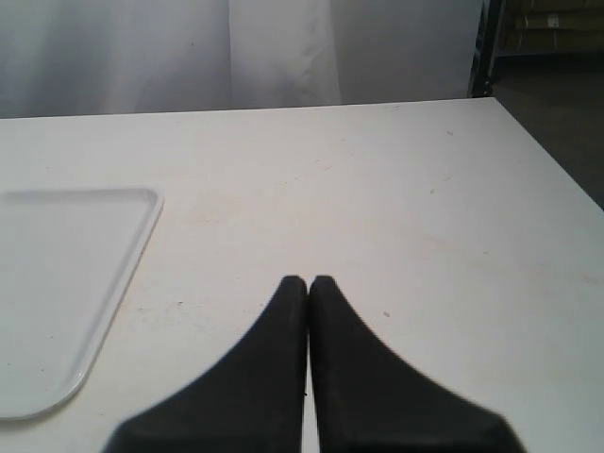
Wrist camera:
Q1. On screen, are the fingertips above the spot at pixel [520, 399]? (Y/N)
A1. Y

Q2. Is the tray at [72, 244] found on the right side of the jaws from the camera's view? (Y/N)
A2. N

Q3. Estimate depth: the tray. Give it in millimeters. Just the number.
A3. 431

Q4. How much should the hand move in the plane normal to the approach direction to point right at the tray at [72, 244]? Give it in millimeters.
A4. 209 left, 110 down

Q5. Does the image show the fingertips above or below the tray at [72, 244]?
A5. below

